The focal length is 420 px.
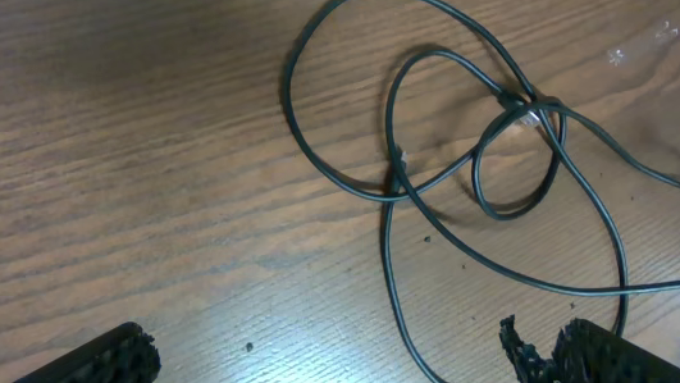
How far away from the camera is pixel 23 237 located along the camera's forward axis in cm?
21.4

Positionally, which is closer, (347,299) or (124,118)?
(124,118)

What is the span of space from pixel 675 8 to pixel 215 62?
381 mm

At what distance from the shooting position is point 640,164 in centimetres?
32.3

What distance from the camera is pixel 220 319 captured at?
23.6cm

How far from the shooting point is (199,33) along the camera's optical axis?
24.2 centimetres

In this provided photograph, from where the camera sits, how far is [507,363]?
0.283m

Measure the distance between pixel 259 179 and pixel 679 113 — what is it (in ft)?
1.155

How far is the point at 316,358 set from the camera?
0.818 ft

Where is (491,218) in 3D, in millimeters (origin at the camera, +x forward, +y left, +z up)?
(286, -105, -19)

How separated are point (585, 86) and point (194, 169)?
0.291m

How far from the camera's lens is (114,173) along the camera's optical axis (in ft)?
0.743

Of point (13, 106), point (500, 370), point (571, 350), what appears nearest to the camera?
point (571, 350)

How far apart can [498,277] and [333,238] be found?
12.2 cm

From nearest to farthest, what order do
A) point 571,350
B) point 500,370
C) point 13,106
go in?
point 571,350 → point 13,106 → point 500,370

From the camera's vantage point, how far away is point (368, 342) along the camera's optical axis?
0.258 metres

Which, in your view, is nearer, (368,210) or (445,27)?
(368,210)

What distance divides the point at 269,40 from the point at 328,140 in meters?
0.069

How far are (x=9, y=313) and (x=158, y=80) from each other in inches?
5.52

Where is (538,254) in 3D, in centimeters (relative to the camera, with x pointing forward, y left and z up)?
(29.4, -14.4, -4.6)

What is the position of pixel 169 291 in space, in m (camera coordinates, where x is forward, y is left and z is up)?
(0.230, 0.093, -0.055)

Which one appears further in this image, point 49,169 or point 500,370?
point 500,370

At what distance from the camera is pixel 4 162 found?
0.702ft
